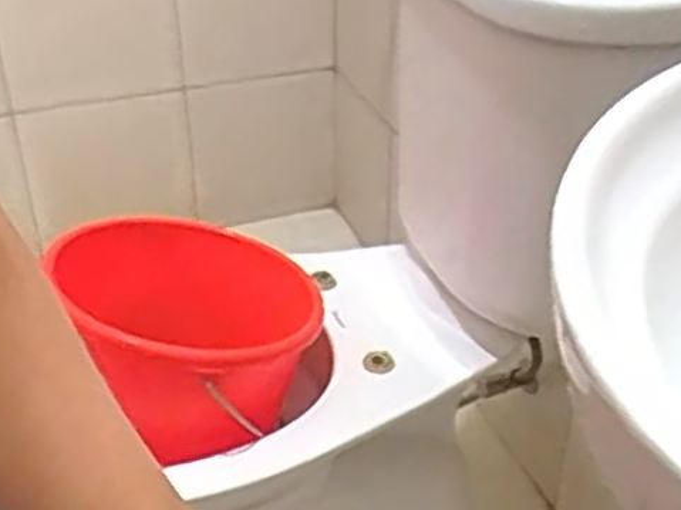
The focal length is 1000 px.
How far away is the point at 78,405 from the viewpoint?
1.220ft

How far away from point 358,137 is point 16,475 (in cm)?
142.8

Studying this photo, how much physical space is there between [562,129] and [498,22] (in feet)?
0.362

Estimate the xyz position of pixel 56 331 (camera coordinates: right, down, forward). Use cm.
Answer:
(-10.8, 2.9, 37.3)

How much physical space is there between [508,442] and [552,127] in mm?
758

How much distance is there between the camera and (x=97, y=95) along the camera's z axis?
1.657 m

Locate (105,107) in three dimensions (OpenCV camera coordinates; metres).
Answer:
(-0.393, -0.245, 1.674)

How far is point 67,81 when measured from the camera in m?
1.616

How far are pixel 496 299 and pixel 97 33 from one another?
93.8 cm

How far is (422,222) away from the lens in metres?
1.005

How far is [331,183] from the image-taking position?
191.7 centimetres

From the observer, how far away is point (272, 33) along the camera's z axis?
5.486 ft

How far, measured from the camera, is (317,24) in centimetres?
167.3

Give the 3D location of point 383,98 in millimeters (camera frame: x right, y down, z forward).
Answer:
(67, -249, 1624)

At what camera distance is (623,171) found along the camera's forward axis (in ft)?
1.641

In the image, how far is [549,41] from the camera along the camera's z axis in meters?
0.734

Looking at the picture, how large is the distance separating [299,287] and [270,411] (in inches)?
5.92

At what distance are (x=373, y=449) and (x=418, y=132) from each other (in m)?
0.377
